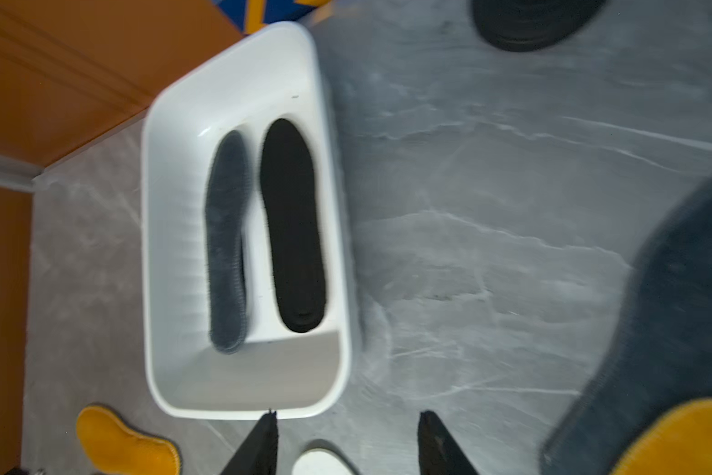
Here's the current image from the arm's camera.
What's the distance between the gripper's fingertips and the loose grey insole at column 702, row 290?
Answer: 27.8 centimetres
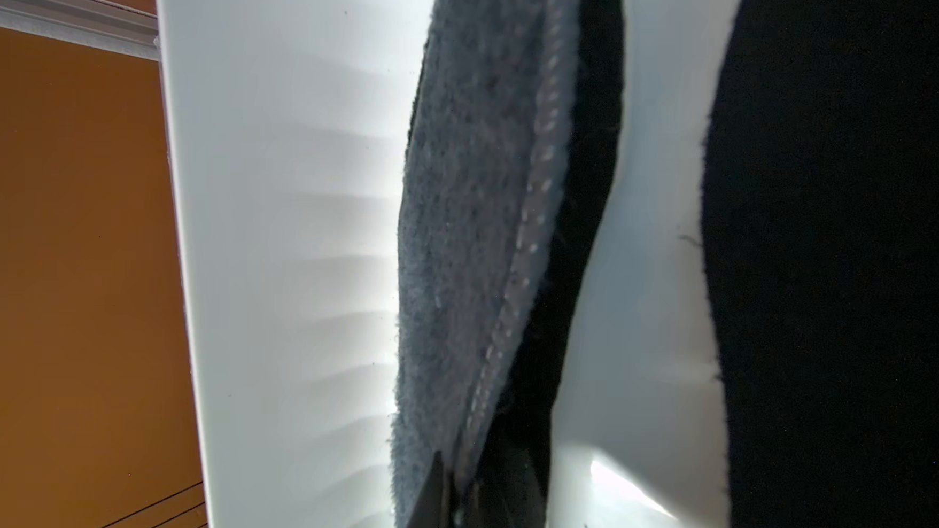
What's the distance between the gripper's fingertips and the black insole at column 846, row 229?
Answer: 9.1 centimetres
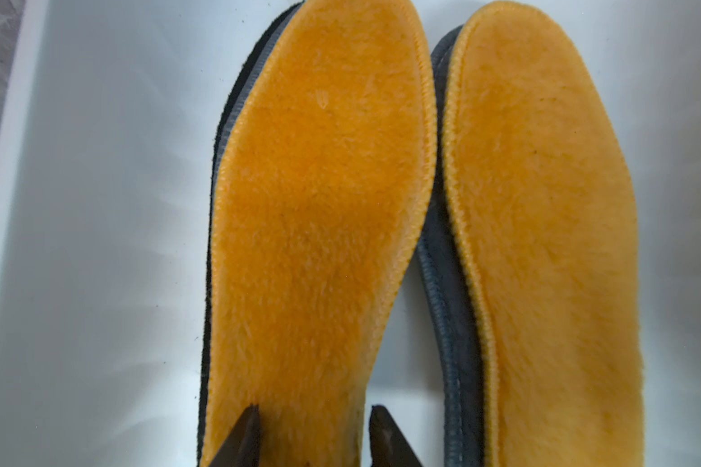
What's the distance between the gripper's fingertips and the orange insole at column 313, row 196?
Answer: 6.8 centimetres
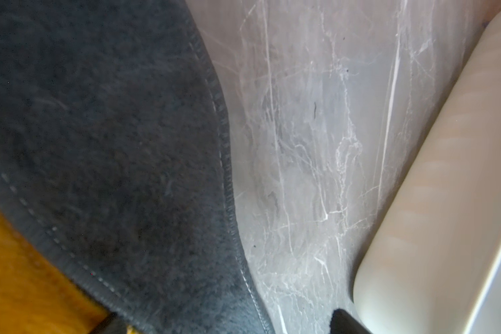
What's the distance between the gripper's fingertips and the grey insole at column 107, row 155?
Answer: 7.9 centimetres
